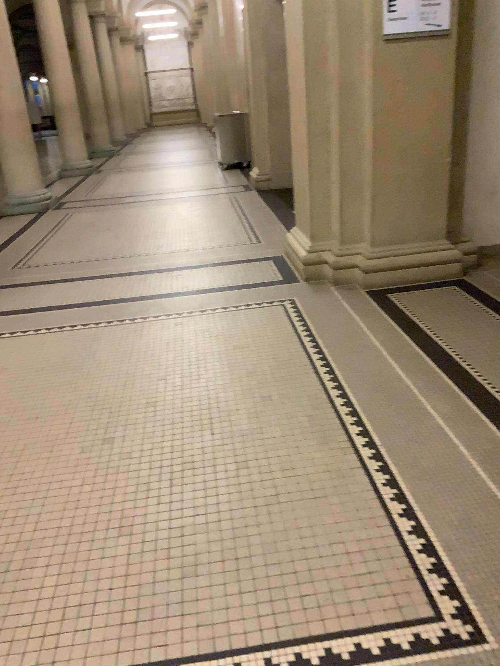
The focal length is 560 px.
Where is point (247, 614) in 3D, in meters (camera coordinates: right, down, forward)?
(0.00, 0.81, 1.56)

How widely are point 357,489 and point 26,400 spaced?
176 centimetres

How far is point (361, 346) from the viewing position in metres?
3.10

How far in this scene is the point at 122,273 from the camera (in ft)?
15.7

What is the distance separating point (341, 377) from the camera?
279 cm

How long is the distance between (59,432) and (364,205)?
2521mm

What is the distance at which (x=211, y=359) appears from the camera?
3.11 meters

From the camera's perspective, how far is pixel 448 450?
7.12 feet

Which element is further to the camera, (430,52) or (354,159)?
(354,159)

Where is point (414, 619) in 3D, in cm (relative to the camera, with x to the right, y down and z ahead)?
(45, 80, 150)

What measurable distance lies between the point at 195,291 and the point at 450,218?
6.51 feet

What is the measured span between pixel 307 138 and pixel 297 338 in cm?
174

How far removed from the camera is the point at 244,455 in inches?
89.1

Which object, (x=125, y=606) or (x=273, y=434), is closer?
(x=125, y=606)

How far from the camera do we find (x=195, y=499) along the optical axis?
2.04 metres

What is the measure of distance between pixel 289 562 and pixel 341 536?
0.20 meters

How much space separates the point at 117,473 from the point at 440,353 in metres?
1.75

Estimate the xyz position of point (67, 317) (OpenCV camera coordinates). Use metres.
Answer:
(-1.28, -0.06, 3.94)

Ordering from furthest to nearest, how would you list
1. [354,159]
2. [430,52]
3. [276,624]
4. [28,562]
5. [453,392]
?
[354,159]
[430,52]
[453,392]
[28,562]
[276,624]

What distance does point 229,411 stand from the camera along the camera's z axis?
2.59 metres

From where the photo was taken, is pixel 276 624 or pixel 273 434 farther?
pixel 273 434

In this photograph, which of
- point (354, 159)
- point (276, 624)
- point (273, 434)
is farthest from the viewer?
point (354, 159)

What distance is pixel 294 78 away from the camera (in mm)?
4012
